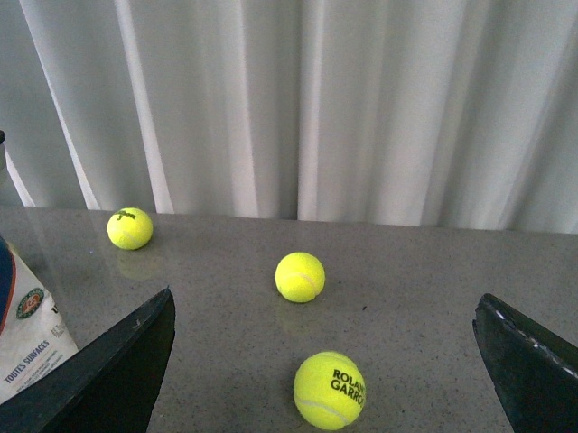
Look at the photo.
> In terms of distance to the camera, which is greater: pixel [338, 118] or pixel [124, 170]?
pixel [124, 170]
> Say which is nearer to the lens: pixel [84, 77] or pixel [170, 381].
pixel [170, 381]
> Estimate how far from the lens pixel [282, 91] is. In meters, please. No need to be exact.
0.60 m
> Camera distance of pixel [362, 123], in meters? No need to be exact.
0.61 m
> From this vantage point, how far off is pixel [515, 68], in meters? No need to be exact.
0.54 m
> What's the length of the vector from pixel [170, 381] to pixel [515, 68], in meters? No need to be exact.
0.64 m
